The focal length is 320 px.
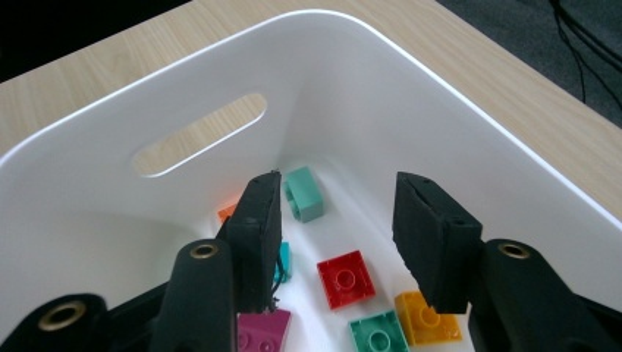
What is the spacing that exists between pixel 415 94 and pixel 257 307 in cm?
11.6

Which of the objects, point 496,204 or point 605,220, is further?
point 496,204

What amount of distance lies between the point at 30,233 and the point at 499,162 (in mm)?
193

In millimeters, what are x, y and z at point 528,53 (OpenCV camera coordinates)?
(815, -456, 1179)

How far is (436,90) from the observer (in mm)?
135

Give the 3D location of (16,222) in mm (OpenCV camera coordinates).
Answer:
(-117, 19, 126)

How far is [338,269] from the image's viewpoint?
0.224 m

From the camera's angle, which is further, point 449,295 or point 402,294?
point 402,294

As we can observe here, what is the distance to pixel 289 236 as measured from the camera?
25.2 centimetres

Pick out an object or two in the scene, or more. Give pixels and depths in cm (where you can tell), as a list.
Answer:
- magenta brick [261, 330]: 19.5 cm
- green brick [380, 332]: 19.6 cm
- orange-yellow brick [421, 317]: 20.0 cm
- red brick [348, 280]: 22.0 cm
- mint brick [304, 192]: 23.7 cm
- orange brick [229, 213]

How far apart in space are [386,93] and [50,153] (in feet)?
0.508

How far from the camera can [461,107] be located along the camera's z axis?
12.9cm

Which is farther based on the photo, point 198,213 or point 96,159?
point 198,213

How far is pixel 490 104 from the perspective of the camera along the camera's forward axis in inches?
12.18

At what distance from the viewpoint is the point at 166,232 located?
22.3 centimetres

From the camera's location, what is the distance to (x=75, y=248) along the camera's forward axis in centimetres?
15.2

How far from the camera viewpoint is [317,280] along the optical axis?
0.236m

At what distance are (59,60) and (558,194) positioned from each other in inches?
18.47
